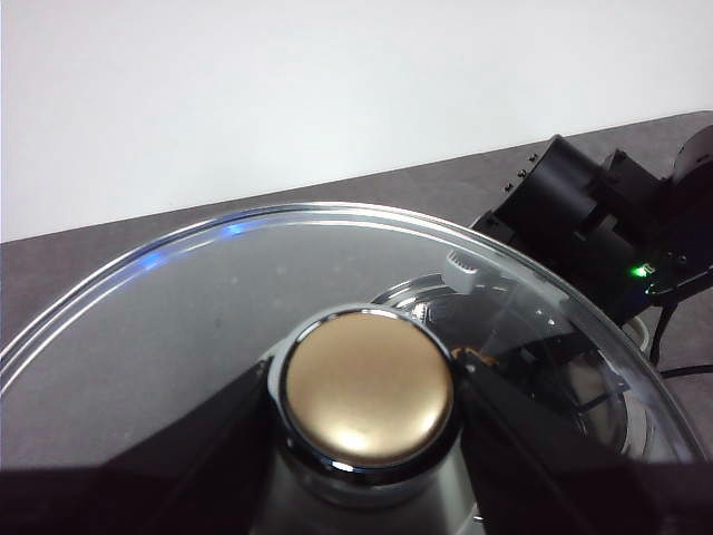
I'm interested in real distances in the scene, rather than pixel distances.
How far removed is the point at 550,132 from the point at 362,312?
0.94 m

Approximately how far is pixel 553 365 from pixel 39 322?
191 millimetres

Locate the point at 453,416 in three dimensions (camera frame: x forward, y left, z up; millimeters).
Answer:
(109, -19, -32)

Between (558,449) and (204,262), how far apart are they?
6.21 inches

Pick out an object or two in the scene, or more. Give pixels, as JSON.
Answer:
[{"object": "glass lid", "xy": [201, 302]}]

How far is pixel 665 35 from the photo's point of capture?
892 millimetres

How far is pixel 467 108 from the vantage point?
0.87 meters

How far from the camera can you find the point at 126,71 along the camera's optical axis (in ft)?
2.26

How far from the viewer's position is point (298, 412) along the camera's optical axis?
104 mm

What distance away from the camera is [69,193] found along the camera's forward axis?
2.486 feet

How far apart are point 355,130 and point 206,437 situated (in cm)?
78.8

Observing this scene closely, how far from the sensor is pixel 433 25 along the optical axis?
769 millimetres

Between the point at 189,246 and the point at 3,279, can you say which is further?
the point at 3,279

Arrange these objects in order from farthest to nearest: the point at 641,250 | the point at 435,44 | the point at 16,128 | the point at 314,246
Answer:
the point at 435,44 > the point at 16,128 > the point at 641,250 > the point at 314,246

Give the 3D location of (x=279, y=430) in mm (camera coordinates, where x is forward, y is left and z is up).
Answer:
(108, 18, -34)

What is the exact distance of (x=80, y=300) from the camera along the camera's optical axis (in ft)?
0.62

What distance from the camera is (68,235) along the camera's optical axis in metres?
0.80

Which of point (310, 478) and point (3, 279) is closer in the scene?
point (310, 478)
